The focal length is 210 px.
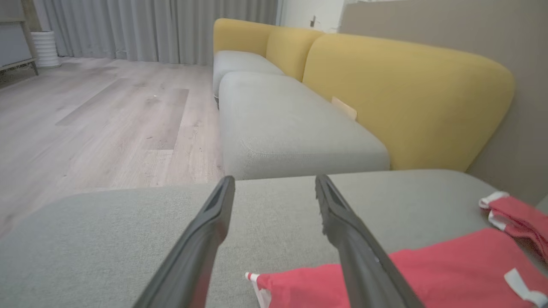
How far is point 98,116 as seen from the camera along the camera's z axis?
1.371 meters

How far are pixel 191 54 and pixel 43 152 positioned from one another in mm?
2719

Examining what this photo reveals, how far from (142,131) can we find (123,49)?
2.523 meters

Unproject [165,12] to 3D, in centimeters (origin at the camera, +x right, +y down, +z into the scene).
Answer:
(-148.6, -207.0, 278.9)

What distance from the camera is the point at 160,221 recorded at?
1.046ft

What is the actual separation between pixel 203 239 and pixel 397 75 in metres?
0.933

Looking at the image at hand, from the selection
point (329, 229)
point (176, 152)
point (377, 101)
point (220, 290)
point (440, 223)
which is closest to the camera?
point (329, 229)

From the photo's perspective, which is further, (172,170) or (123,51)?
(123,51)

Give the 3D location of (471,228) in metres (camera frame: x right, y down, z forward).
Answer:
(0.373, 0.125, 0.379)

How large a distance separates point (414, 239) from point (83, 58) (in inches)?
156.67

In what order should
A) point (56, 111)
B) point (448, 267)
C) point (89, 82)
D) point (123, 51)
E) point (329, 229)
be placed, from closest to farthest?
point (329, 229), point (448, 267), point (56, 111), point (89, 82), point (123, 51)

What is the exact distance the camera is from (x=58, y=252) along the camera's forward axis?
259 mm

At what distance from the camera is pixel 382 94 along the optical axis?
2.764 feet

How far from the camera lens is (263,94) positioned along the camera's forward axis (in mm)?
992

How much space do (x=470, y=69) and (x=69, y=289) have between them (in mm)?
979

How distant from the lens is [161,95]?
1.867m

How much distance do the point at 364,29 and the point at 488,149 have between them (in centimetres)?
106.8

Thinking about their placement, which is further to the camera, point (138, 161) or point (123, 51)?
point (123, 51)

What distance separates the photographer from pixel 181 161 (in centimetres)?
108.0

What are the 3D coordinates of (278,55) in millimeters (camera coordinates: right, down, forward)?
(43, -1077, 2086)

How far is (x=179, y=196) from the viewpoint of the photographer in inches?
14.97

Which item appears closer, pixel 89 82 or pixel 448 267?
pixel 448 267

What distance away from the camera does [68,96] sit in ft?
5.226
